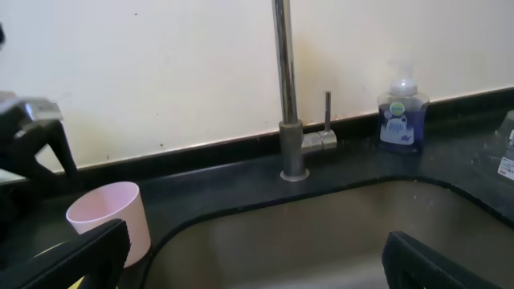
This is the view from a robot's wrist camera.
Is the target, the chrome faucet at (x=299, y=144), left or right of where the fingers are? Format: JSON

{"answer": "right"}

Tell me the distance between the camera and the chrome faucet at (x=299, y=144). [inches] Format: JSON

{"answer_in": 16.4}

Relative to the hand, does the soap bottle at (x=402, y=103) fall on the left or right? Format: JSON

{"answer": "right"}

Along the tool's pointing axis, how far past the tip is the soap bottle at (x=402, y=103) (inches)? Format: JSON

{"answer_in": 14.5}

